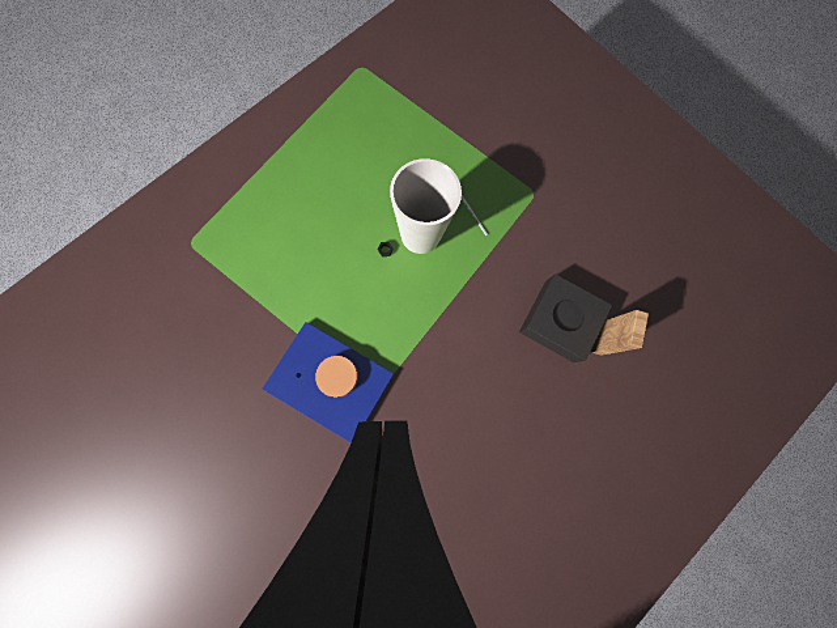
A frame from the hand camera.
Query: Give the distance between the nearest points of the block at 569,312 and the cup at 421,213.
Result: 13.2 centimeters
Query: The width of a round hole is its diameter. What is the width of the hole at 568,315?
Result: 3.6 centimeters
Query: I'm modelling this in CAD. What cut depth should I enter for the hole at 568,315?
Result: 0.7 centimeters
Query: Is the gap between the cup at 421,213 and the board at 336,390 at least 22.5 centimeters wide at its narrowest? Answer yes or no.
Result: no
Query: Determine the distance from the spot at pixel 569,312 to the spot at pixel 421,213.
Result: 20.7 centimeters
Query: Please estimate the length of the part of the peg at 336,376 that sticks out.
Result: 1.5 centimeters
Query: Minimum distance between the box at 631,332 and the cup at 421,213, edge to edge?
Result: 20.5 centimeters
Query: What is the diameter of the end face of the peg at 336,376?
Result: 4.4 centimeters
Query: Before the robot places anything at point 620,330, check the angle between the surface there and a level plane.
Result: 90 degrees
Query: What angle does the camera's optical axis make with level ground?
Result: 79 degrees
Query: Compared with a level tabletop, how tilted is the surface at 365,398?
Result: 0 degrees
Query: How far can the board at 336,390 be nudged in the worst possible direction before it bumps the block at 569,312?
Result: 15.5 centimeters
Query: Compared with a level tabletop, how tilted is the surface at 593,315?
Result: 0 degrees
